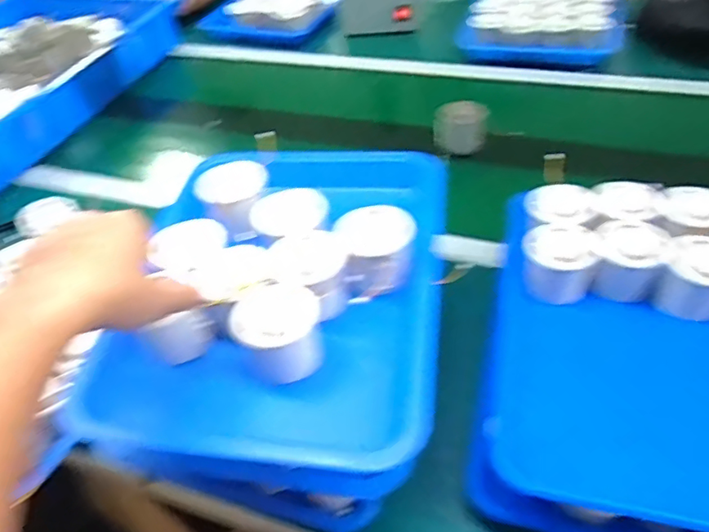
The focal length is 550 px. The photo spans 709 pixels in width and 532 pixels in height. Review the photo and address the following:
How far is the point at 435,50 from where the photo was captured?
3.548 feet

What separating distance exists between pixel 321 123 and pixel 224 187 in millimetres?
453

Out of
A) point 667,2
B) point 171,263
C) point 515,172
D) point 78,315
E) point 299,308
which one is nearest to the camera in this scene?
point 78,315

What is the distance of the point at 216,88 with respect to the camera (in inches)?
46.70

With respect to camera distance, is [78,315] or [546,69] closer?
[78,315]

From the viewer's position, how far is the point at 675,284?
485mm

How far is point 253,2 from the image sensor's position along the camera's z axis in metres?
1.17

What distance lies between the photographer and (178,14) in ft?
3.83

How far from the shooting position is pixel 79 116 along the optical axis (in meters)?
0.92

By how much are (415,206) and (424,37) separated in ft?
2.08

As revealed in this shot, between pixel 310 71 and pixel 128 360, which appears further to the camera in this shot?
pixel 310 71

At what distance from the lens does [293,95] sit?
3.826 ft

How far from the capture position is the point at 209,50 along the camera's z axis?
1.15 metres

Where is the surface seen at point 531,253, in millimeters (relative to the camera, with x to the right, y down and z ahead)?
(160, -11, 507)

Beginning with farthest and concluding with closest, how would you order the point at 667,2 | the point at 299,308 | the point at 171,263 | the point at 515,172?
the point at 667,2 > the point at 515,172 > the point at 171,263 > the point at 299,308

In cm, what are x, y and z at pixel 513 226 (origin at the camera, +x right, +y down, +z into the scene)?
(16.5, -4.1, 58.3)

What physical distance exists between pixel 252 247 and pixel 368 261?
0.325ft

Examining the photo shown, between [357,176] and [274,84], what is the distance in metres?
0.66

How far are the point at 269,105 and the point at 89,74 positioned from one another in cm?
36.4

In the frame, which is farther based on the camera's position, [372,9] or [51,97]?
[372,9]

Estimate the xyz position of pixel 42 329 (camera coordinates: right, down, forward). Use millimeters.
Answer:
(-150, 31, 259)

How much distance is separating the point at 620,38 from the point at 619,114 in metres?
0.15

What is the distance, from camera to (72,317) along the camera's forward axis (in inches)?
10.52
